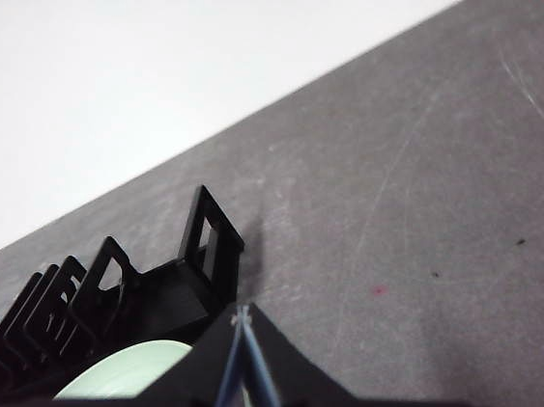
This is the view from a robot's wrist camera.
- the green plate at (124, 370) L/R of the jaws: left
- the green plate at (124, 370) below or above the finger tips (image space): below
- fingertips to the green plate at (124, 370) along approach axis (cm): 13.6
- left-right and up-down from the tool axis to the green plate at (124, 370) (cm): 8.3 left, 13.2 down
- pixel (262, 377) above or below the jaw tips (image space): below
